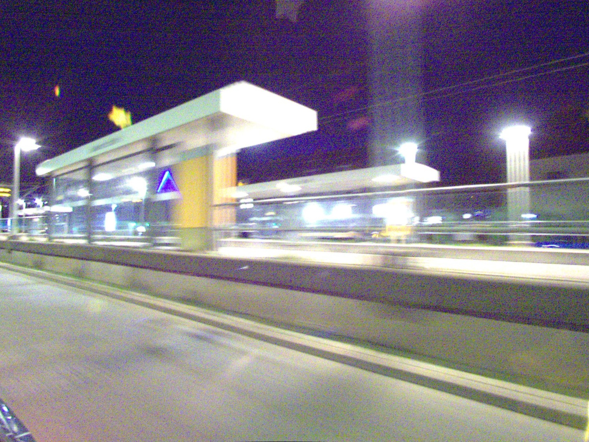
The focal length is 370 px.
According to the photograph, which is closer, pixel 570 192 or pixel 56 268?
pixel 56 268

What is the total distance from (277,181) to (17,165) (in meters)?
11.0

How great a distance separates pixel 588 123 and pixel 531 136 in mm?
3121

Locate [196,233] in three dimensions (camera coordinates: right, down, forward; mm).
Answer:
(-1915, 238, 7119)

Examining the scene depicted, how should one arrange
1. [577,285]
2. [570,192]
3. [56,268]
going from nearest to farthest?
[577,285]
[56,268]
[570,192]

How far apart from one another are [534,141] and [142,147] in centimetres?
2612

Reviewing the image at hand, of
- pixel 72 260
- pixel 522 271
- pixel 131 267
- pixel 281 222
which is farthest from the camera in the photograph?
pixel 72 260

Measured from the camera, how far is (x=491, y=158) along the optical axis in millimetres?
48603

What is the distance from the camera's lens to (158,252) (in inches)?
289

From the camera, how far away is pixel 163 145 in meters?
8.05

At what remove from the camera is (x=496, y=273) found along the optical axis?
11.8 feet

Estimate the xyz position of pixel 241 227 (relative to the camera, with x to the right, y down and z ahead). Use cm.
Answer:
(-91, 10, 625)

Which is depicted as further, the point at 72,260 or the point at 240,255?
the point at 72,260

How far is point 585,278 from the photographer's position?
10.3 feet

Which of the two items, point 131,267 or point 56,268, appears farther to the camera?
point 56,268

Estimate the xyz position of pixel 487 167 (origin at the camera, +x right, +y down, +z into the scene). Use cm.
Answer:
(2440, -657, 4716)

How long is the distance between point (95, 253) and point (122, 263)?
1358mm

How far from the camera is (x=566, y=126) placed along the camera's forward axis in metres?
25.2

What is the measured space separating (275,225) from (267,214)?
0.66ft

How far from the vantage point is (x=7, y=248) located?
14781 millimetres

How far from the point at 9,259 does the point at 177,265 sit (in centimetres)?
1236

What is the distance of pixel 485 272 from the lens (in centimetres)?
363

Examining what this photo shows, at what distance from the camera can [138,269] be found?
8.12m
